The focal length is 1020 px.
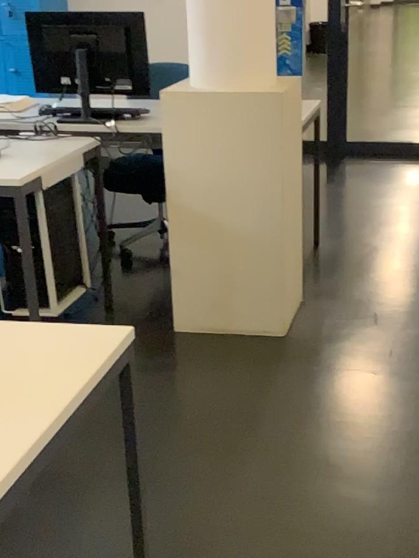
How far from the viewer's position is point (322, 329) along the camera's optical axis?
13.5ft

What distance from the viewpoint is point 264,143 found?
3.87m

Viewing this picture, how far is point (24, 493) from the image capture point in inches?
113

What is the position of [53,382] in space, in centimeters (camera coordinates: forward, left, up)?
(187, 28, -19)

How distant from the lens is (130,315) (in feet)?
14.4

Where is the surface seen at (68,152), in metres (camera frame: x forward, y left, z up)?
(4.09, 0.55, 0.49)

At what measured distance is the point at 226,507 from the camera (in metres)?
2.83

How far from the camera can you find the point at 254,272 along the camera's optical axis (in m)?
4.02

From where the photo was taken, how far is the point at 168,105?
3.96m

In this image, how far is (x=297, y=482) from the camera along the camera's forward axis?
294cm

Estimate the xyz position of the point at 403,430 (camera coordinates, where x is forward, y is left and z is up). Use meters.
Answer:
(3.22, -0.62, -0.48)

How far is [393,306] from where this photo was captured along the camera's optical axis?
4339 millimetres
